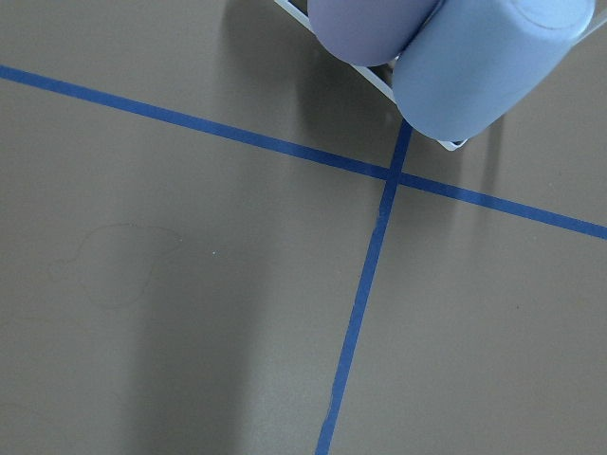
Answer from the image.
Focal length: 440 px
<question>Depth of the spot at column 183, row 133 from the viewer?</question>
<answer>about 0.353 metres</answer>
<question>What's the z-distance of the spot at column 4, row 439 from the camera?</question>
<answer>about 0.344 metres</answer>
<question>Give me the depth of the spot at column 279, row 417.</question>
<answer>about 0.352 metres</answer>
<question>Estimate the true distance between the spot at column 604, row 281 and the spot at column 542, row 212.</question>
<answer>about 0.078 metres</answer>
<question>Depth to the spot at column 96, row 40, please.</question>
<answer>about 0.351 metres</answer>
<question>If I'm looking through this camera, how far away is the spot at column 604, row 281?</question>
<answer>about 0.363 metres</answer>
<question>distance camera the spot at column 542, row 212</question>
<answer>about 0.362 metres</answer>
